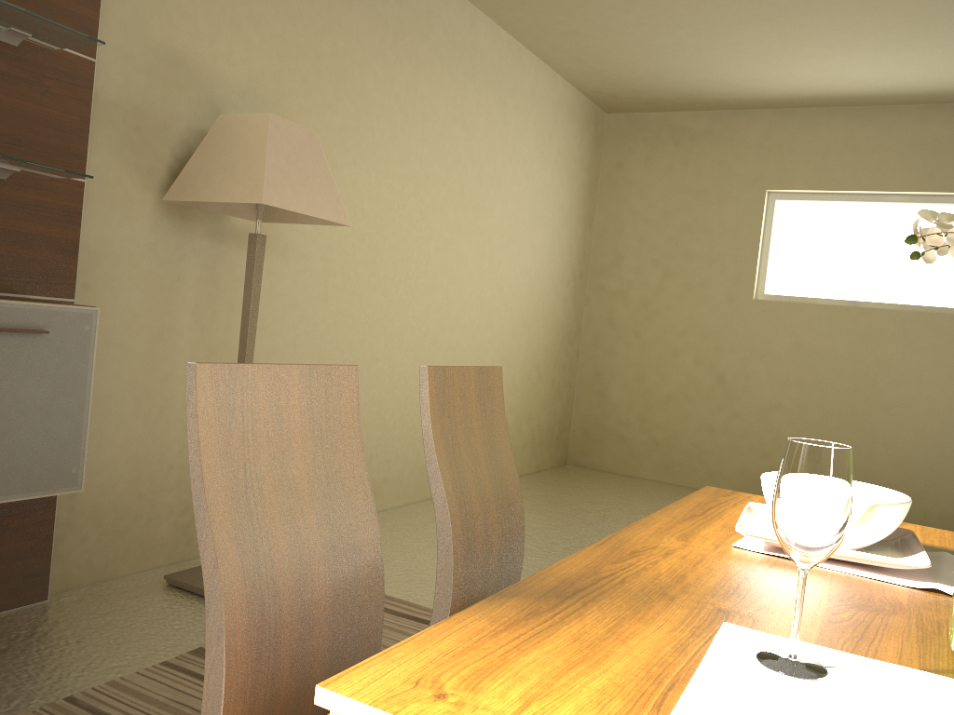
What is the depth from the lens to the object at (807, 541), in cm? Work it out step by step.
Edge pixels: (821, 440), (787, 675)
Real size parallel to the image plane ~ 24.3 cm
Size in pixels = sqrt((821 - 787)**2 + (675 - 440)**2) = 237 px
Focal length ~ 830 px
Distance = focal length * real size / size in pixels = 830 * 24.3 / 237 = 85.1 cm
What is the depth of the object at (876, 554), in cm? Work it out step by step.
Edge pixels: (736, 523), (928, 558)
Real size parallel to the image plane ~ 32.9 cm
Size in pixels = sqrt((928 - 736)**2 + (558 - 523)**2) = 195 px
Distance = focal length * real size / size in pixels = 830 * 32.9 / 195 = 140.0 cm
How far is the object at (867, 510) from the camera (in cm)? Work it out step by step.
Edge pixels: (761, 490), (910, 506)
Real size parallel to the image plane ~ 25.2 cm
Size in pixels = sqrt((910 - 761)**2 + (506 - 490)**2) = 150 px
Distance = focal length * real size / size in pixels = 830 * 25.2 / 150 = 139.4 cm
